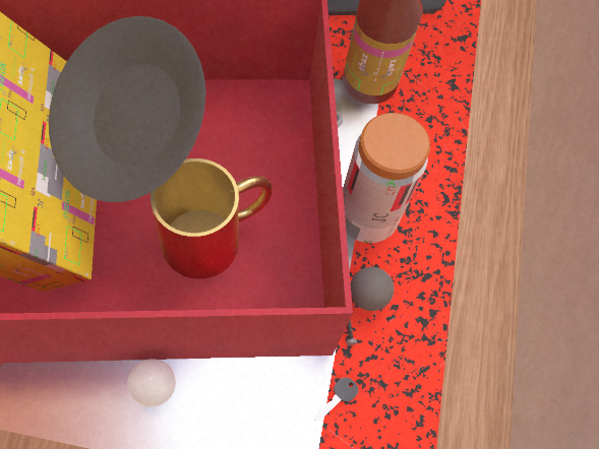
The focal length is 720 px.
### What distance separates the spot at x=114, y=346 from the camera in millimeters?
578

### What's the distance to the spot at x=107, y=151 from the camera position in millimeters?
605

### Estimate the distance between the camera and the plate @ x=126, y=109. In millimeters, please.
604

